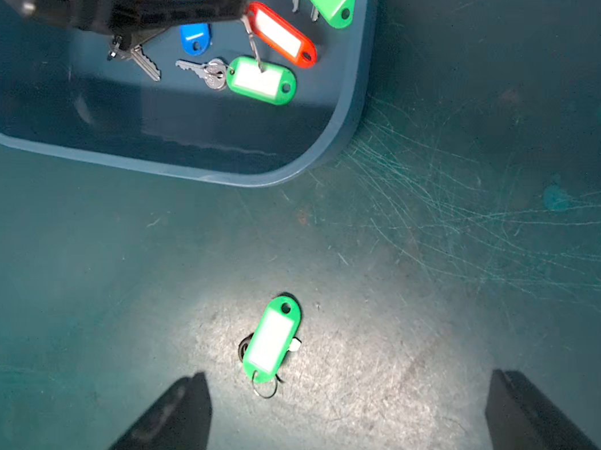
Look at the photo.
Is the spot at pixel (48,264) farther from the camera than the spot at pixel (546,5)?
yep
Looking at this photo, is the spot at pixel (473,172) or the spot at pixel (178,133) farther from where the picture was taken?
Farther: the spot at pixel (178,133)
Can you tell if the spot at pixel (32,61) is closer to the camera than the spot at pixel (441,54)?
nope
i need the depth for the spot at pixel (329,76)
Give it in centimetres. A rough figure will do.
The spot at pixel (329,76) sits about 23 cm away.
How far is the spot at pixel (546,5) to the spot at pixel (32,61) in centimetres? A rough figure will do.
The distance is about 32 cm.
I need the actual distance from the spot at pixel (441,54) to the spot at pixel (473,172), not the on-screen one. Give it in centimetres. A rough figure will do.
7 cm or so.
